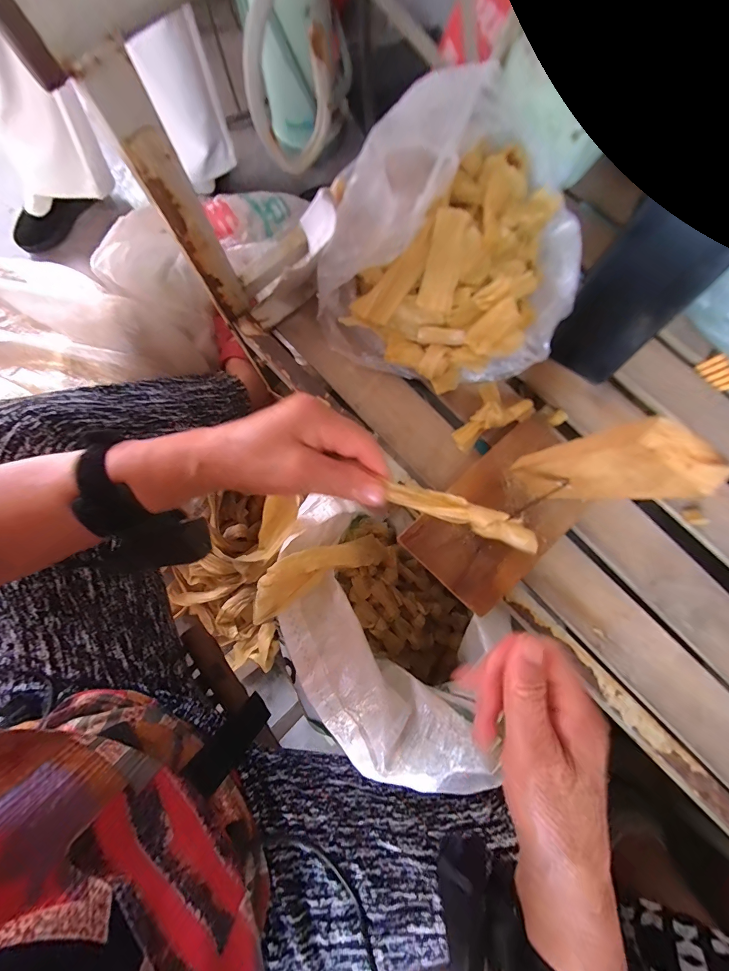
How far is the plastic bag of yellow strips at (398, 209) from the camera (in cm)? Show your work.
Endpoints: (469, 64), (469, 383)
Actual span: about 30.7 cm
Apparent span = 383 - 64 = 319 px
Focal length: about 350 px
Depth = focal length * actual span / apparent span = 350 * 30.7 / 319 = 33.7 cm
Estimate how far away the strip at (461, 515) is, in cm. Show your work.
Endpoints: (386, 485), (537, 541)
Actual span: about 10.9 cm
Apparent span = sqrt((537 - 386)^2 + (541 - 485)^2) = 161 px
Depth = focal length * actual span / apparent span = 350 * 10.9 / 161 = 23.7 cm
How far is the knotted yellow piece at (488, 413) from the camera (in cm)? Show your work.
Endpoints: (497, 384), (461, 451)
Actual span: about 7.3 cm
Apparent span = sqrt((497 - 461)^2 + (451 - 384)^2) = 76 px
Depth = focal length * actual span / apparent span = 350 * 7.3 / 76 = 33.6 cm
